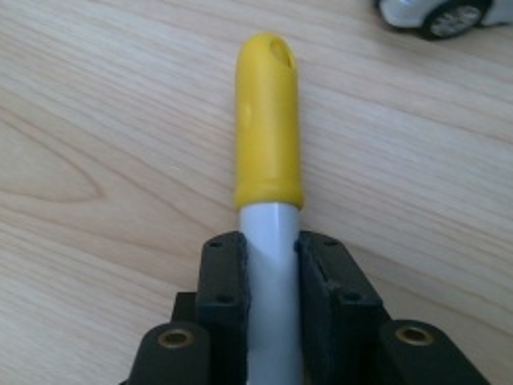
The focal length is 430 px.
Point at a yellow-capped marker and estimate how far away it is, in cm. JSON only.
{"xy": [269, 149], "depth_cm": 8.9}
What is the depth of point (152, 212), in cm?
12.0
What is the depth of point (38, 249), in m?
0.120
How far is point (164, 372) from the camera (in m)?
0.061
